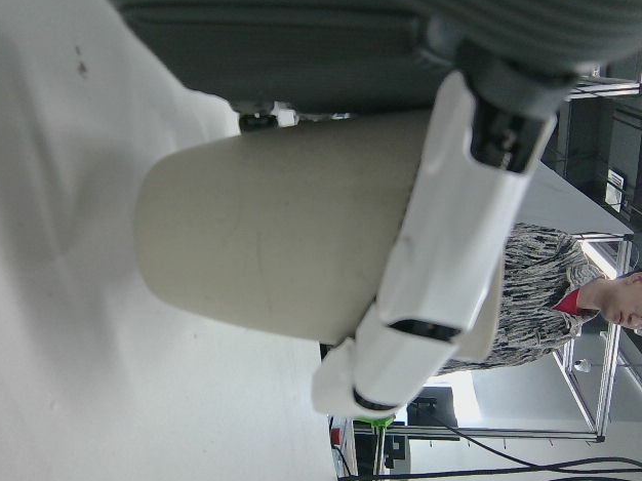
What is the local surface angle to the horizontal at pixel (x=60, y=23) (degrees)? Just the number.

0

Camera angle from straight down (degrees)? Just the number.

79

